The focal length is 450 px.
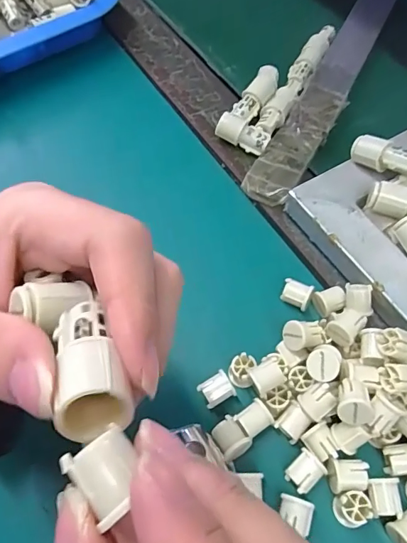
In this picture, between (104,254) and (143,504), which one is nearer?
(143,504)

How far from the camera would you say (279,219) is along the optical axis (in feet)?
1.011

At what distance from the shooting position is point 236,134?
1.082ft

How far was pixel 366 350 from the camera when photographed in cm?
23.7

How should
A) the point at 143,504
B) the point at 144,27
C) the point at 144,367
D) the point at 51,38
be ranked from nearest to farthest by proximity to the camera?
1. the point at 143,504
2. the point at 144,367
3. the point at 51,38
4. the point at 144,27

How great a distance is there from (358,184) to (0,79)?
311 mm

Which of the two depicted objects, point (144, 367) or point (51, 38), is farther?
point (51, 38)

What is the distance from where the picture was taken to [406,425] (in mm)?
217

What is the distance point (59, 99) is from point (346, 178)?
262 mm

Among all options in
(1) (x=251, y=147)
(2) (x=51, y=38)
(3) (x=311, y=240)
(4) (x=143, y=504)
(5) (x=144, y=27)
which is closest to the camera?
(4) (x=143, y=504)

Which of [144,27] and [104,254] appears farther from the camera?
[144,27]

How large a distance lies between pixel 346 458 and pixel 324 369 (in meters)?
0.046

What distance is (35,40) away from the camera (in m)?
0.359

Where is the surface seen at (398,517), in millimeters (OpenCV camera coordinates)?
(92, 115, 212)

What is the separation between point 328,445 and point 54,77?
367mm

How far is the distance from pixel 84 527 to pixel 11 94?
38.9 cm

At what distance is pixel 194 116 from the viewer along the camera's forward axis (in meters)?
0.356

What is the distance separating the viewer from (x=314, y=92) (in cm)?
35.6

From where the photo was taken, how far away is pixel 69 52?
0.397 metres

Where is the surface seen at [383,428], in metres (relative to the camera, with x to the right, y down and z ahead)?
(0.087, 0.075, 0.217)

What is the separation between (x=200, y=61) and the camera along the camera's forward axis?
0.397m

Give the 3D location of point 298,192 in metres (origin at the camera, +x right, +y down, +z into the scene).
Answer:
(0.062, -0.051, 0.290)
